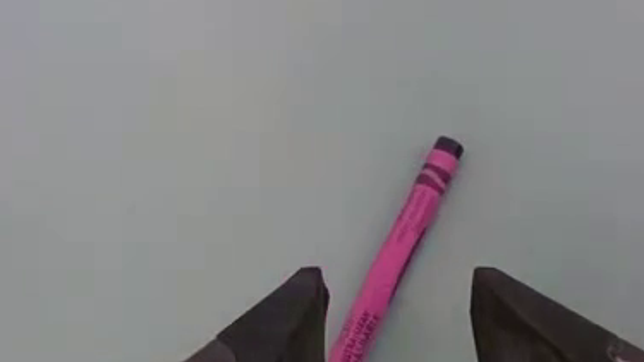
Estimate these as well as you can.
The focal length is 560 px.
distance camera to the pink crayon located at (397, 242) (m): 0.16
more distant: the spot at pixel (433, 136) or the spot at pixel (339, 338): spot at pixel (433, 136)
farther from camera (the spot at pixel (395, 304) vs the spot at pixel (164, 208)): spot at pixel (164, 208)
